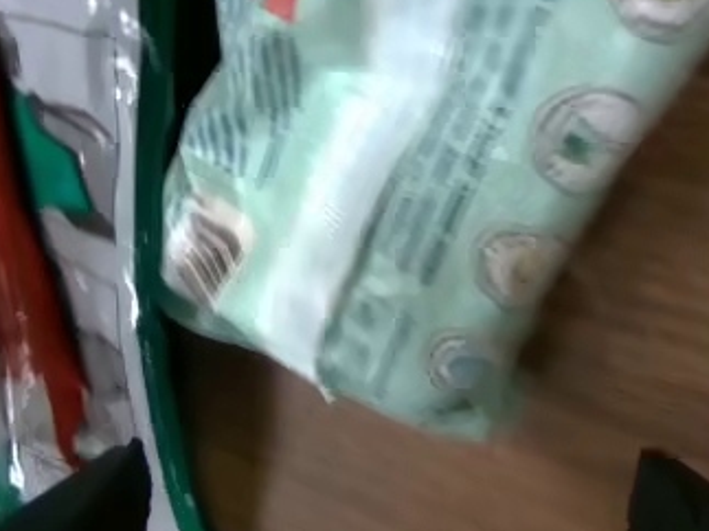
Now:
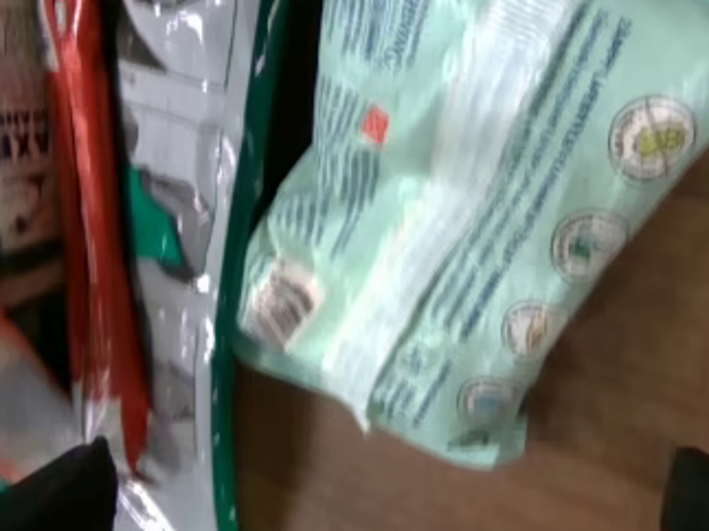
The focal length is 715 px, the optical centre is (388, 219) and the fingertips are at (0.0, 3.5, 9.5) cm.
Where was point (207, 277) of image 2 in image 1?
[119, 224]
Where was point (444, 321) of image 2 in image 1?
[399, 260]
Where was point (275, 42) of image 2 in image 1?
out of view
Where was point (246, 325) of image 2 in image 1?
[171, 279]
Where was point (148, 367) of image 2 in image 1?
[74, 337]
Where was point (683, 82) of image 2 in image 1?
out of view
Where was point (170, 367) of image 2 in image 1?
[95, 335]
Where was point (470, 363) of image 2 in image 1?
[439, 312]
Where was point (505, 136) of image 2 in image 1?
out of view
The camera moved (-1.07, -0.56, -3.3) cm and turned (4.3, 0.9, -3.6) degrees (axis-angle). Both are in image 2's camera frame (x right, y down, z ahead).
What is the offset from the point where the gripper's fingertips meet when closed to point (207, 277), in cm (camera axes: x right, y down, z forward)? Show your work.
In image 1: (119, 224)
Lens distortion: small
Corrected for the turn = (119, 224) rotated by (-4.3, -0.9, 3.6) degrees = (104, 261)
Shift in x = 104 - 207 = -103 px
Pixels from centre = 104 - 388 = -284 px
Depth = (focal length * move right - pixels from centre * move ahead) / shift = (715 * (-1.07) - (-284) * (-3.3)) / (-103) = (-765.05 - 937.2) / (-103) = -1702.25 / (-103) = 16.5 cm
Right of the camera = (x - centre x) * depth / focal length = (207 - 388) * 16.5 / 715 = -4.2 cm
Down from the camera = (y - centre y) * depth / focal length = (277 - 219) * 16.5 / 715 = 1.3 cm
Offset = (right, down, depth) - fingertips = (-4.2, 1.3, 16.5) - (0.0, 3.5, 9.5) = (-4.2, -2.2, 7.0) cm
Would closing now pinch that exact spot? no
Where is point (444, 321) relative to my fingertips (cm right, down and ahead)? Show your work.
In image 1: (399, 260)
Lens distortion: small
Corrected for the turn = (399, 260) rotated by (-4.3, -0.9, 3.6) degrees = (384, 314)
Shift in x = 384 - 444 = -60 px
Pixels from centre = 384 - 388 = -4 px
Depth = (focal length * move right - pixels from centre * move ahead) / shift = (715 * (-1.07) - (-4) * (-3.3)) / (-60) = (-765.05 - 13.2) / (-60) = -778.25 / (-60) = 13.0 cm
Right of the camera = (x - centre x) * depth / focal length = (444 - 388) * 13.0 / 715 = 1.0 cm
Down from the camera = (y - centre y) * depth / focal length = (321 - 219) * 13.0 / 715 = 1.9 cm
Offset = (right, down, depth) - fingertips = (1.0, 1.9, 13.0) - (0.0, 3.5, 9.5) = (1.0, -1.6, 3.5) cm
Would closing now pinch that exact spot? no
